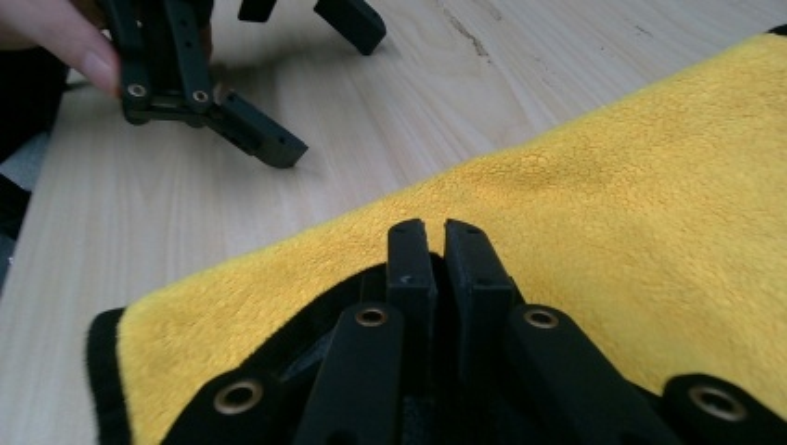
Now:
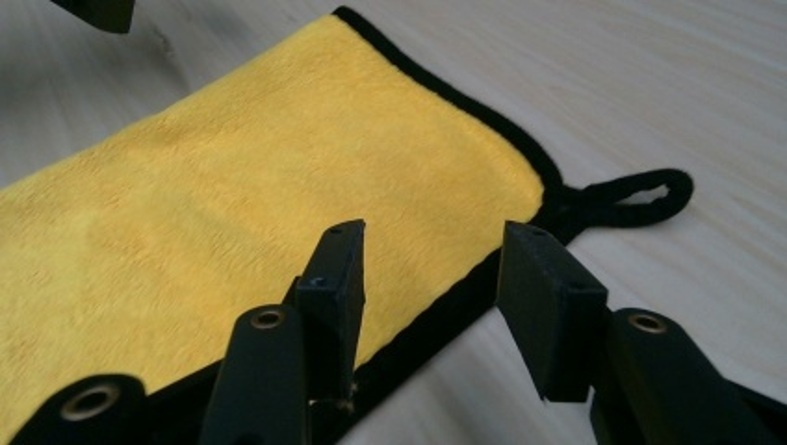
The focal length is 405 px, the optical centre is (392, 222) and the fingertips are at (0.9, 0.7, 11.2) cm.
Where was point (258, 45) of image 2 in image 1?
[604, 61]
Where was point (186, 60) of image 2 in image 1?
[508, 69]
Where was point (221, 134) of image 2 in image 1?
[610, 187]
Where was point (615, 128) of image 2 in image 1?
out of view
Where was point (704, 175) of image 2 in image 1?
out of view
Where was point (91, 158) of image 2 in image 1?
[441, 188]
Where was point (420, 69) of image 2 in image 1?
out of view
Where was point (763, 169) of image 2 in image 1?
out of view
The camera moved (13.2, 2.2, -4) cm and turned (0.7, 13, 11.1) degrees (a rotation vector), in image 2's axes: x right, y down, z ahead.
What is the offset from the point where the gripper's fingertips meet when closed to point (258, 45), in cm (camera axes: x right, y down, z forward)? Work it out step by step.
In image 1: (604, 61)
Lens distortion: small
Corrected for the turn = (604, 61) rotated by (-0.7, -13, -11.1) degrees = (467, 52)
Shift in x = 467 − 258 = 209 px
Pixels from centre = 467 − 392 = 75 px
Depth = (focal length × move right − pixels from centre × move ahead) / shift = (405 × 13.2 − 75 × (-4)) / 209 = (5346 − (-300)) / 209 = 5646 / 209 = 27.0 cm
Right of the camera = (x − centre x) × depth / focal length = (258 − 392) × 27.0 / 405 = -8.9 cm
Down from the camera = (y − centre y) × depth / focal length = (45 − 222) × 27.0 / 405 = -11.8 cm
Offset = (right, down, depth) − fingertips = (-8.9, -11.8, 27.0) − (0.9, 0.7, 11.2) = (-9.8, -12.5, 15.8) cm
Between the fingers? no
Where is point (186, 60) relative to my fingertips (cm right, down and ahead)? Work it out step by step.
In image 1: (508, 69)
Lens distortion: small
Corrected for the turn = (508, 69) rotated by (-0.7, -13, -11.1) degrees = (384, 69)
Shift in x = 384 − 186 = 198 px
Pixels from centre = 384 − 392 = -8 px
Depth = (focal length × move right − pixels from centre × move ahead) / shift = (405 × 13.2 − (-8) × (-4)) / 198 = (5346 − 32) / 198 = 5314 / 198 = 26.8 cm
Right of the camera ≈ -13.7 cm
Down from the camera ≈ -10.9 cm
Offset = (right, down, depth) − fingertips = (-13.7, -10.9, 26.8) − (0.9, 0.7, 11.2) = (-14.6, -11.6, 15.6) cm
Between the fingers? no
